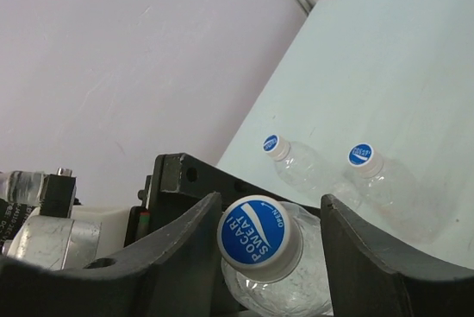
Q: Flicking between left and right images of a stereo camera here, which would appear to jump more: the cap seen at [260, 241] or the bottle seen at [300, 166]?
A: the cap
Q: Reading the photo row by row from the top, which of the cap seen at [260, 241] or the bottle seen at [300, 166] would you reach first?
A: the bottle
